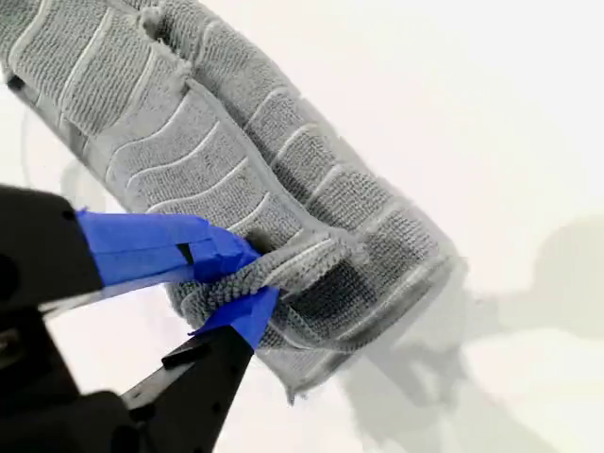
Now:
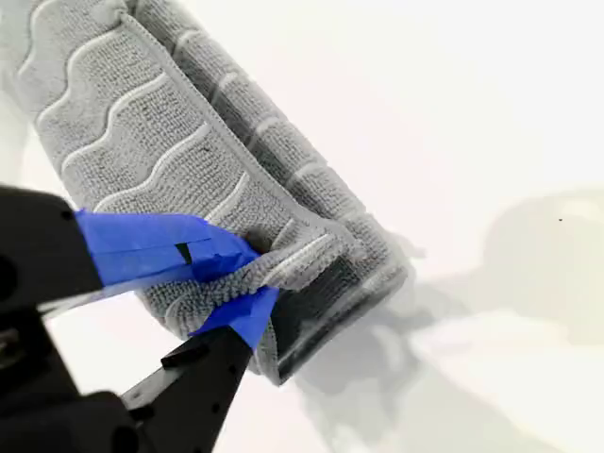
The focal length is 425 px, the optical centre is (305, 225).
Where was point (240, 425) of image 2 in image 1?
out of view
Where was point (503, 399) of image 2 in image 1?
out of view
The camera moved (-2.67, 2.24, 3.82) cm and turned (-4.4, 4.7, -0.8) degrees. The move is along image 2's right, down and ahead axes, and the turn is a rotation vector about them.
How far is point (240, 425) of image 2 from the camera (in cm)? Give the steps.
Match in image 1: out of view, so can't triangulate
Depth by eye ≈ 25.1 cm
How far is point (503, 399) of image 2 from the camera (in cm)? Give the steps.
Match in image 1: out of view, so can't triangulate
Depth by eye ≈ 18.0 cm
